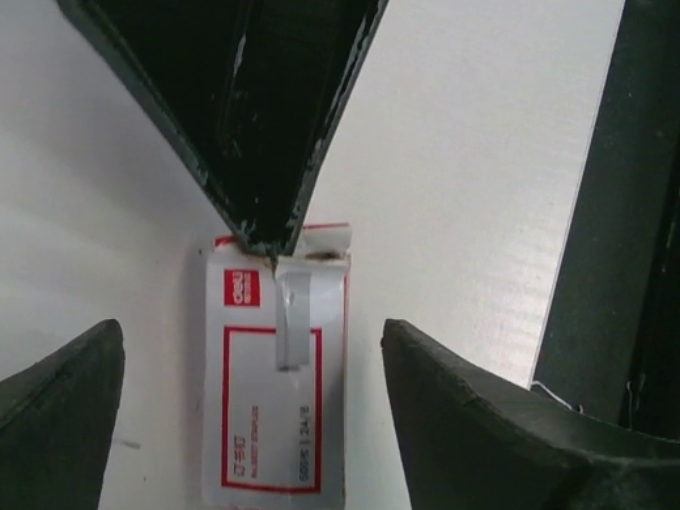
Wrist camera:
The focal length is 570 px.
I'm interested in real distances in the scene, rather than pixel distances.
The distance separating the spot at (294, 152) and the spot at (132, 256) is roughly 7 cm.
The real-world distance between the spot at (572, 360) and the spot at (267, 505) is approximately 10 cm.
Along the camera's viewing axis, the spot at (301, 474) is 14 cm out.
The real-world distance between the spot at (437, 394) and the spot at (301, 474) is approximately 5 cm.
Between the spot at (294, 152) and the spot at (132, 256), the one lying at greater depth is the spot at (132, 256).
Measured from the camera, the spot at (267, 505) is 14 cm away.
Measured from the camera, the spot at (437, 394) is 11 cm away.
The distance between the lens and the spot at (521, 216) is 19 cm.
